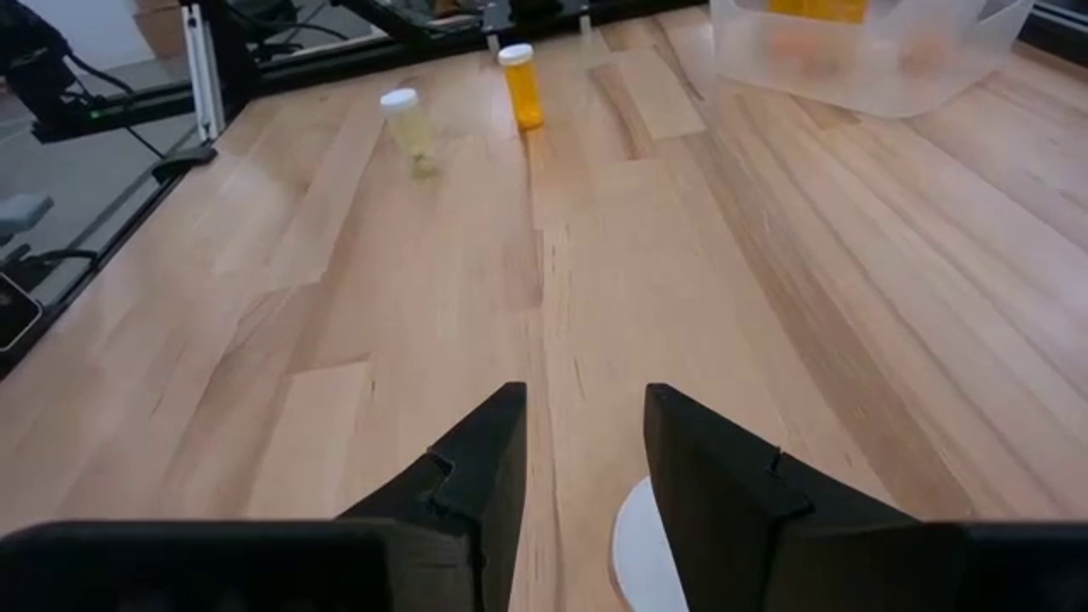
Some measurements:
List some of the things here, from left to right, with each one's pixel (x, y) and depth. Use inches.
1. clear pill bottle: [408, 123]; 15.7 in
2. white round disc: [645, 570]; 7.2 in
3. translucent plastic bin: [908, 58]; 13.4 in

